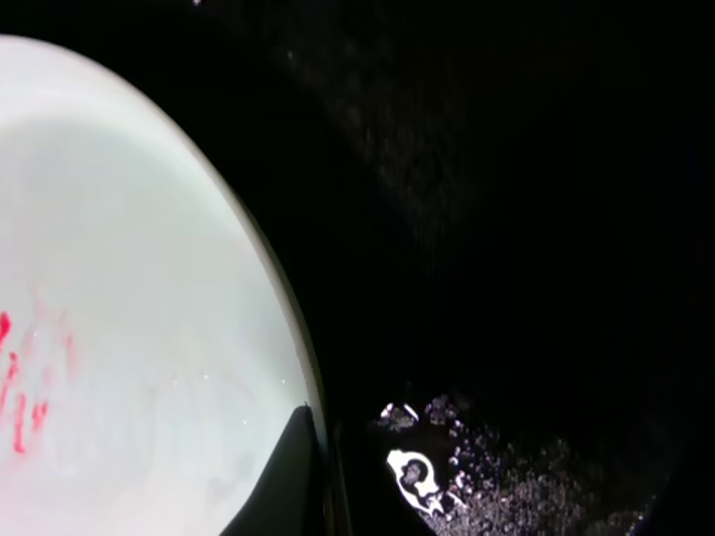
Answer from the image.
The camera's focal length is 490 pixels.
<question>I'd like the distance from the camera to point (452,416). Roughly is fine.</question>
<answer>111 millimeters</answer>
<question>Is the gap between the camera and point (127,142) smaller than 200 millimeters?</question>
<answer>yes</answer>
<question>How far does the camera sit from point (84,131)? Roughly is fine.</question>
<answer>111 millimeters</answer>
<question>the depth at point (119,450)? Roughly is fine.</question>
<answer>122 millimeters</answer>
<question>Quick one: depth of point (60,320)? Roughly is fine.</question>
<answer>122 millimeters</answer>
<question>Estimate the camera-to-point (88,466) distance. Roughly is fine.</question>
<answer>125 millimeters</answer>
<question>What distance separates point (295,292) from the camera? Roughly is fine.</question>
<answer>109 millimeters</answer>
